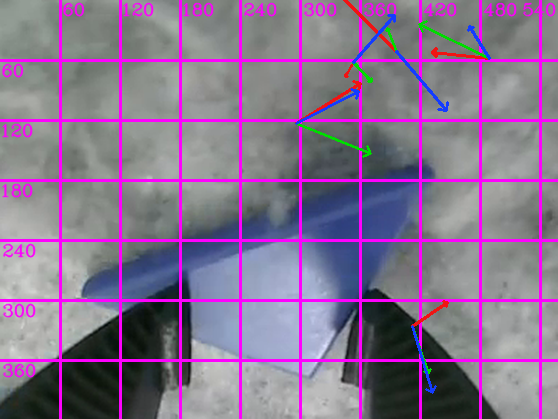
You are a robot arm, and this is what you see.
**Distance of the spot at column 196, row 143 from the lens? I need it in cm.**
11.3 cm

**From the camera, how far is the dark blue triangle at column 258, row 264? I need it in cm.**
11.5 cm

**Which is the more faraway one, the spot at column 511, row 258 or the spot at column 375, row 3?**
the spot at column 511, row 258

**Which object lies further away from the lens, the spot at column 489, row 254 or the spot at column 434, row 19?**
the spot at column 489, row 254

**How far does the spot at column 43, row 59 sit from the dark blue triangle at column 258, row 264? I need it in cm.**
5.1 cm

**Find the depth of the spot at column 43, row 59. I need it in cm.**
10.4 cm

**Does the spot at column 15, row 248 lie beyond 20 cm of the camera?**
no

